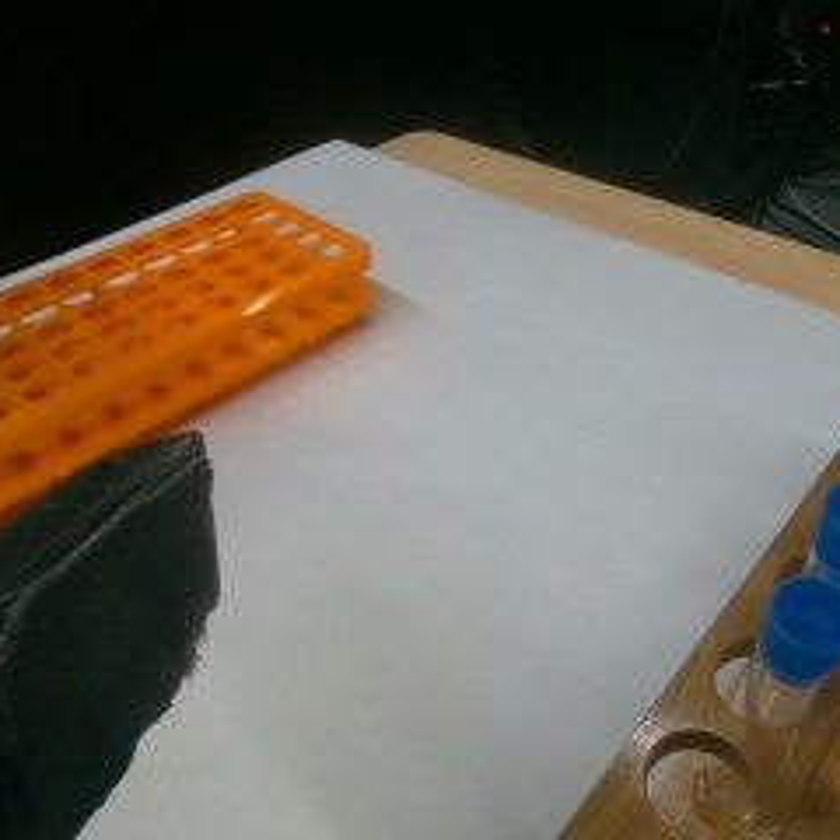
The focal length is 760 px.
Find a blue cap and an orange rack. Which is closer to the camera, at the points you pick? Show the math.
Blue cap: at (813, 621), depth ≈ 14.4 cm
Orange rack: at (57, 369), depth ≈ 34.7 cm
Depths: 14.4 < 34.7
Closer: blue cap
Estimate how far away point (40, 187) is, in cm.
101.3
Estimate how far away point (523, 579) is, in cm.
30.2
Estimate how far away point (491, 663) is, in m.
0.28
